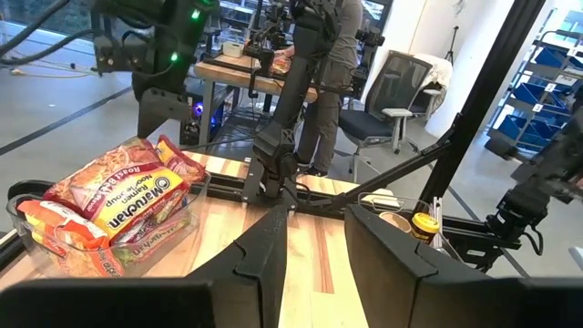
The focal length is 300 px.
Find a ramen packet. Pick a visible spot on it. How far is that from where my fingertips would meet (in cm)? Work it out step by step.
Where the fingertips would meet: at (320, 218), depth ≈ 11.0 cm
Ramen packet: at (124, 189), depth ≈ 40.5 cm
Ahead = object depth − fingertip depth = 40.5 − 11.0 = 29.5 cm
Right of the fingertips ≈ -24.4 cm
Down from the fingertips ≈ 1.3 cm
Distance = √(ahead² + right² + down²) = √(29.5² + (-24.4)² + 1.3²) = 38.3 cm
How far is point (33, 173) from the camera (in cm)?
192.3
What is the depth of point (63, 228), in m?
0.354
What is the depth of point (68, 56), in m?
4.148
